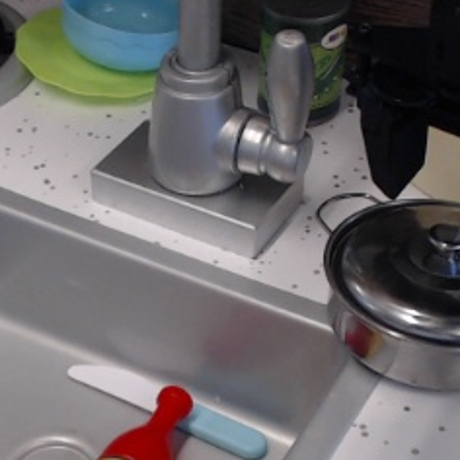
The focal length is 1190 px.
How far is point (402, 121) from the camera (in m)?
0.470
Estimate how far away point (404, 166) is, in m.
0.494
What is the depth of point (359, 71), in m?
0.471
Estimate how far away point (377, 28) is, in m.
0.458
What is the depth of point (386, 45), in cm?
45.1
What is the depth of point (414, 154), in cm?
49.7
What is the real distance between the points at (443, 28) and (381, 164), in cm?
7.5
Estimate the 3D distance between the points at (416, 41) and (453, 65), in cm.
3.0
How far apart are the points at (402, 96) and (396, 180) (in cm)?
4.3
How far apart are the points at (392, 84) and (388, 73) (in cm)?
0.5
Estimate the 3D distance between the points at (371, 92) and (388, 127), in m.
0.016
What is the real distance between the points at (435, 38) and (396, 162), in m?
0.070
